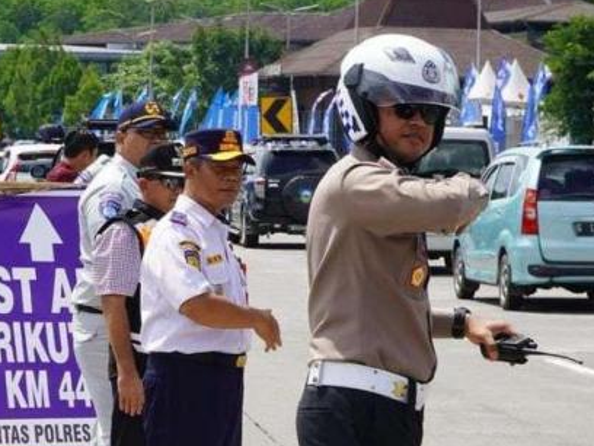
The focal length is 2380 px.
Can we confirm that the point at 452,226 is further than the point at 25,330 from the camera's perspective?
No

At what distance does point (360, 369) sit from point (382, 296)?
196 mm

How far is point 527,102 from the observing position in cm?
5689

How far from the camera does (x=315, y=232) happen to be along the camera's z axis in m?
6.16

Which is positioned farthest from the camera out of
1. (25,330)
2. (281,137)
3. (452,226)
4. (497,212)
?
(281,137)

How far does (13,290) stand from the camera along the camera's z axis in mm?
10592

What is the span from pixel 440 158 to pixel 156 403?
24433 millimetres

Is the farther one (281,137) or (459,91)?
(281,137)

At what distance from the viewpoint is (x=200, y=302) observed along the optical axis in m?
7.45

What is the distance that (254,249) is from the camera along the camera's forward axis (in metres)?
39.5

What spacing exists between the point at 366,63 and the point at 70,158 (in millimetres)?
8701

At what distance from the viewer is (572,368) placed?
59.5ft

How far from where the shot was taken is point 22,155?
32537 mm

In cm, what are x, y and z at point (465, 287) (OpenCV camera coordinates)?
(187, 72, 2636)

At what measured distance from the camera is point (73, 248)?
10658 mm

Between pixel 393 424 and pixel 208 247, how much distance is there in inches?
66.2

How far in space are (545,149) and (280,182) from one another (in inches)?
610

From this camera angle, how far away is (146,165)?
28.5 feet

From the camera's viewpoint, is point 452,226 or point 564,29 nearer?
point 452,226

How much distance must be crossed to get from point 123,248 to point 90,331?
86 centimetres

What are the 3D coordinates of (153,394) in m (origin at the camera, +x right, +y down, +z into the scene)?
(-0.46, 0.55, 7.59)

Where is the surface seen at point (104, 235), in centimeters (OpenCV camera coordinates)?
(-70, 4, 858)

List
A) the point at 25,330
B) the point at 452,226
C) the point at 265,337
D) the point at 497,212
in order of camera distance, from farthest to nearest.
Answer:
1. the point at 497,212
2. the point at 25,330
3. the point at 265,337
4. the point at 452,226
